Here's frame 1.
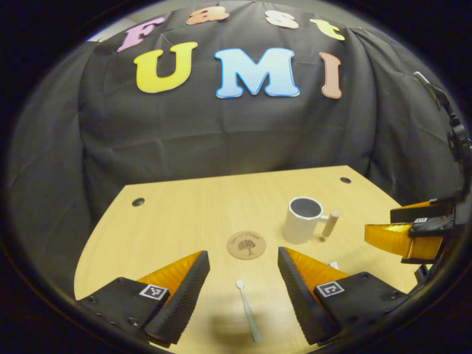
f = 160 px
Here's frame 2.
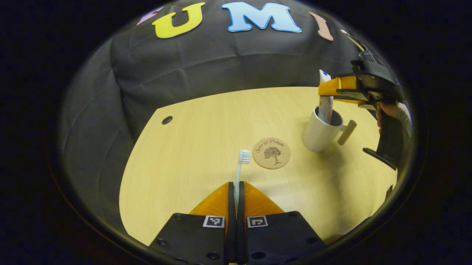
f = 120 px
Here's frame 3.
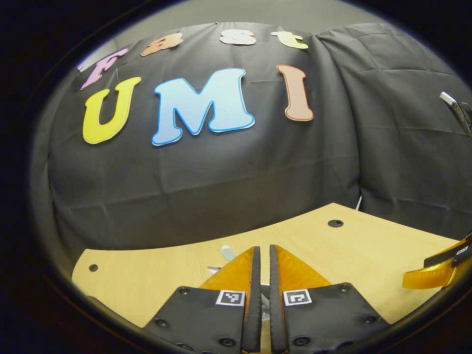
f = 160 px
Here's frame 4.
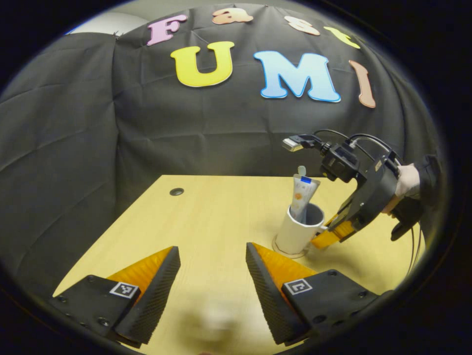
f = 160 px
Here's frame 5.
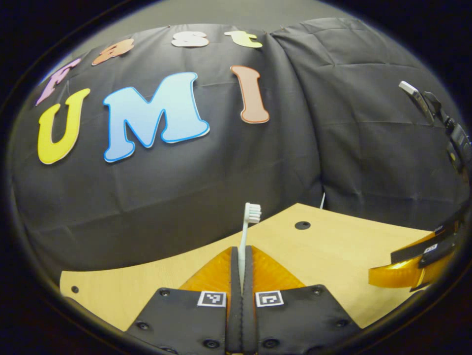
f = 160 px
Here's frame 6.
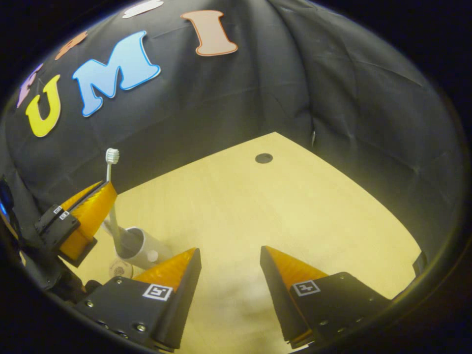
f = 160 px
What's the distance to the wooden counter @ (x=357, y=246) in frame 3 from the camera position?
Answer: 278 millimeters.
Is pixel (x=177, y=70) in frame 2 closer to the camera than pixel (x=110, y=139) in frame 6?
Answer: No.
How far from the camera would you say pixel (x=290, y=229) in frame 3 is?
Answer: 484 millimeters.
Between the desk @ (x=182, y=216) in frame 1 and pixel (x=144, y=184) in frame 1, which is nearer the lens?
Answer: The desk @ (x=182, y=216) in frame 1.
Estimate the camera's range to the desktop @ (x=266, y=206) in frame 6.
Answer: 351 millimeters.
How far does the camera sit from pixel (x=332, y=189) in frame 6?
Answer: 340 millimeters.
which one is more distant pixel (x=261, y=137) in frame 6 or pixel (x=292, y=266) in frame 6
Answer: Pixel (x=261, y=137) in frame 6.
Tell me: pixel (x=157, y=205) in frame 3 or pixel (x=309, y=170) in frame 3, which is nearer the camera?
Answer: Pixel (x=157, y=205) in frame 3.
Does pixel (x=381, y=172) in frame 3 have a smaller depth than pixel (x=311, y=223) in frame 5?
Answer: No.
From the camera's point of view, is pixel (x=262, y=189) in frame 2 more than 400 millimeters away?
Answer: No.
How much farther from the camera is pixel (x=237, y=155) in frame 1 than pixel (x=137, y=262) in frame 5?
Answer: 323 millimeters.
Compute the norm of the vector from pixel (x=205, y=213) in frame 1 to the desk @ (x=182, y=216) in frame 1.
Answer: 72 millimeters.
